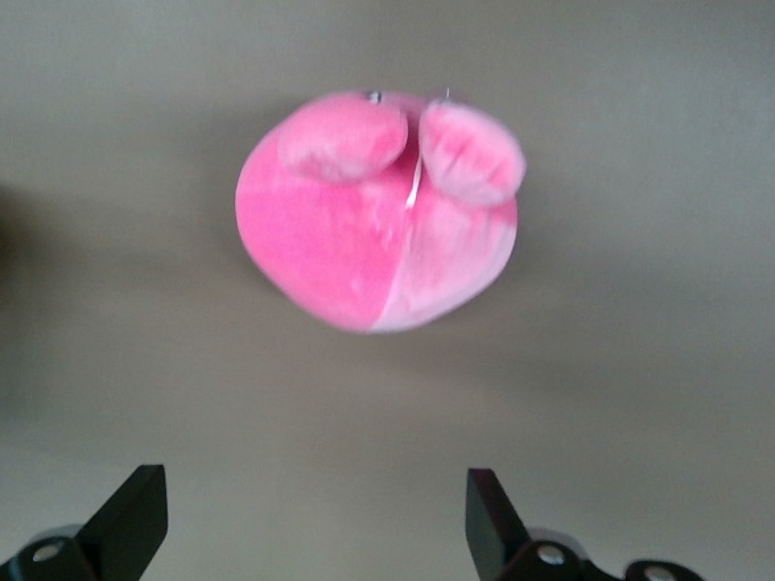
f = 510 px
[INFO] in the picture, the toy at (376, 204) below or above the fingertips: above
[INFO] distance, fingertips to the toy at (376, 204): 14.7 centimetres
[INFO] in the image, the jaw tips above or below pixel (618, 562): above
